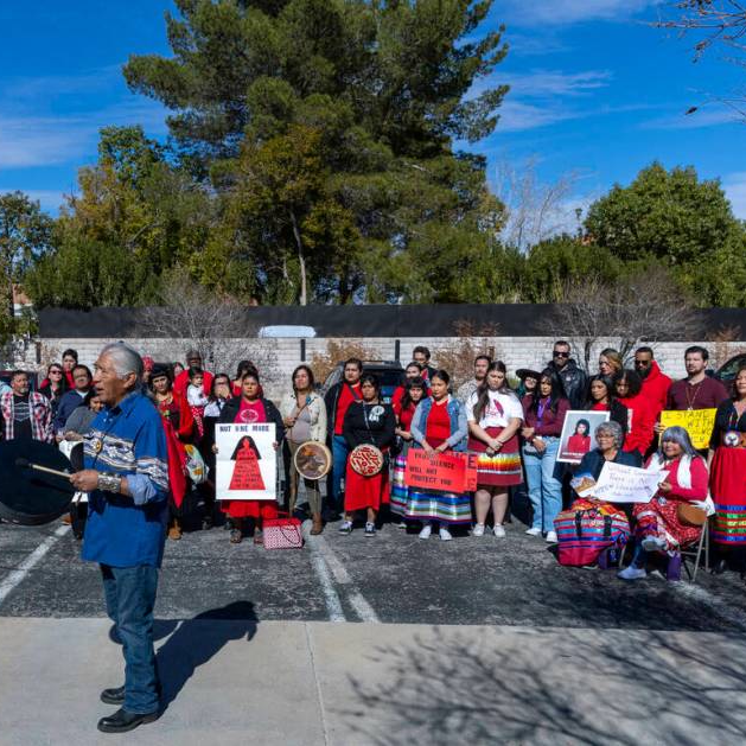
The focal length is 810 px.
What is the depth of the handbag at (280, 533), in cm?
780.5
